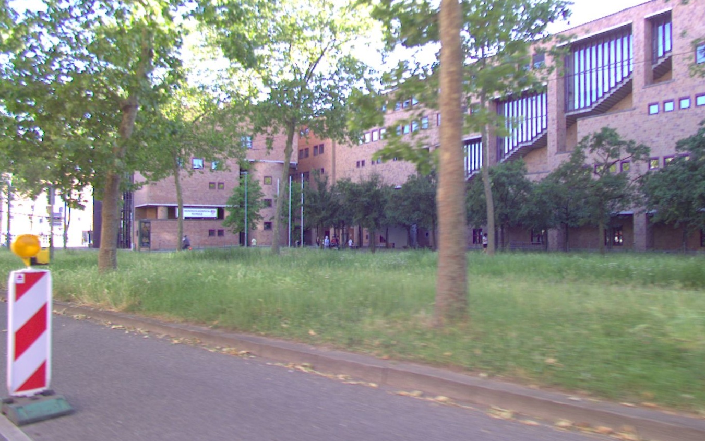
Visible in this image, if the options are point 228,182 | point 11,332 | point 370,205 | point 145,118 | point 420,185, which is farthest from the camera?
point 228,182

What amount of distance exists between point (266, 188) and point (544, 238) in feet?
136

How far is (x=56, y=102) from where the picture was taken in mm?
14658

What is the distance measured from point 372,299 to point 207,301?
269cm

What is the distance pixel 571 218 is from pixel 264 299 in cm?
3152

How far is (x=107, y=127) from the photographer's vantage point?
1343cm

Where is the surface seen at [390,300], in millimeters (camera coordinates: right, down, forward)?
(635, 1272, 8498)

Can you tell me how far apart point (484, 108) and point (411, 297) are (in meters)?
3.35

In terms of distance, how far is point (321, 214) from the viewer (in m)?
43.3

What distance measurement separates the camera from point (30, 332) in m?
8.55

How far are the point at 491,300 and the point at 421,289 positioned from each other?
104 inches

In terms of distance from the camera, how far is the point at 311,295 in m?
8.51

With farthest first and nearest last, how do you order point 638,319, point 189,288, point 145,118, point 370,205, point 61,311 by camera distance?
point 370,205
point 145,118
point 61,311
point 189,288
point 638,319

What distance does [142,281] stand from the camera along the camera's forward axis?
1047 centimetres

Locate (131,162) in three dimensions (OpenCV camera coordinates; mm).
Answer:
(-6556, -1673, 16101)

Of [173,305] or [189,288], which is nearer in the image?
[173,305]

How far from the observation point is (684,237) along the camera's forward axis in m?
34.5

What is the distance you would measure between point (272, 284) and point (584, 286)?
8.13 metres

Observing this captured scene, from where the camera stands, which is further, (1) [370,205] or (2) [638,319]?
(1) [370,205]

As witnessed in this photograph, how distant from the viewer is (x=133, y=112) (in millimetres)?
13853

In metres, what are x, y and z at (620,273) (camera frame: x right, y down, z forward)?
(7.54, 1.45, 14.13)

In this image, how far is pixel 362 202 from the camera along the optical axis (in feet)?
125

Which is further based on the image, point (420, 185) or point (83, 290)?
point (420, 185)
